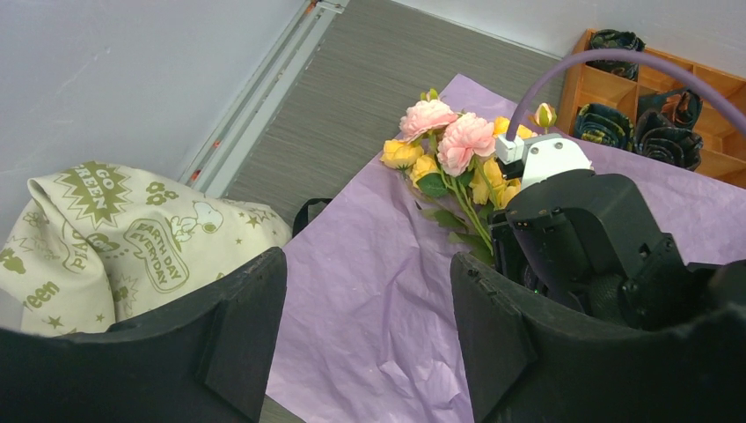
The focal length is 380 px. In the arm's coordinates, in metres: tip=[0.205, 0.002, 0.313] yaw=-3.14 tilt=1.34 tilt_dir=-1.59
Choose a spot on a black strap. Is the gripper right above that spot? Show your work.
Black strap: at (302, 218)
Spot straight below the gripper: (345, 342)
Offset right in the image ~ -0.054 m
Offset up in the image ~ 0.146 m
Image right, in the arm's axes = (cos(yaw), sin(yaw)) = (cos(-3.14), sin(-3.14)) = (-1.000, -0.002)
Image up, in the arm's axes = (-sin(yaw), cos(yaw)) = (0.002, -1.000)
Move = offset right * image right + offset up * image up = -0.054 * (-1.000, -0.002) + 0.146 * (0.002, -1.000) = (0.054, -0.146) m
New position = tip + move = (0.205, 0.002) + (0.054, -0.146) = (0.259, -0.144) m
Length of the move = sqrt(0.054**2 + (-0.146)**2) = 0.156 m
Lined up (within 0.02 m)? 0.156 >= 0.02, so no
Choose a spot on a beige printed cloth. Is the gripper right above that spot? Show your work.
Beige printed cloth: at (122, 240)
Spot straight below the gripper: (345, 342)
Offset right in the image ~ -0.201 m
Offset up in the image ~ 0.077 m
Image right, in the arm's axes = (cos(yaw), sin(yaw)) = (cos(-3.14), sin(-3.14)) = (-1.000, -0.002)
Image up, in the arm's axes = (-sin(yaw), cos(yaw)) = (0.002, -1.000)
Move = offset right * image right + offset up * image up = -0.201 * (-1.000, -0.002) + 0.077 * (0.002, -1.000) = (0.201, -0.077) m
New position = tip + move = (0.205, 0.002) + (0.201, -0.077) = (0.406, -0.075) m
Length of the move = sqrt(0.201**2 + (-0.077)**2) = 0.215 m
Lined up (within 0.02 m)? 0.215 >= 0.02, so no
